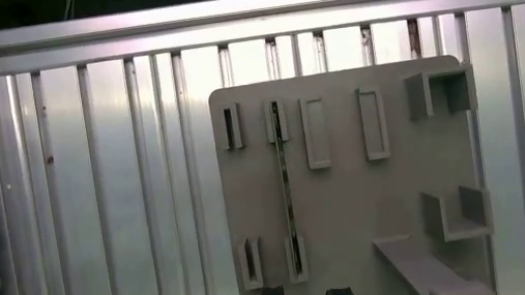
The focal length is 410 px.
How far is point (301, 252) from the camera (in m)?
0.316
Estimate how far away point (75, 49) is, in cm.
33.8
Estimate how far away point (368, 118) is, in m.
0.325
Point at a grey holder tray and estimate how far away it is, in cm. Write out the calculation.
Position in the image: (375, 169)
Edges: (230, 229), (487, 197)
Size in the image = sqrt((487 - 230)**2 + (229 - 197)**2) = 259 px
True size ~ 19.9 cm
Distance = focal length * true size / size in the image = 410 * 19.9 / 259 = 31.5 cm
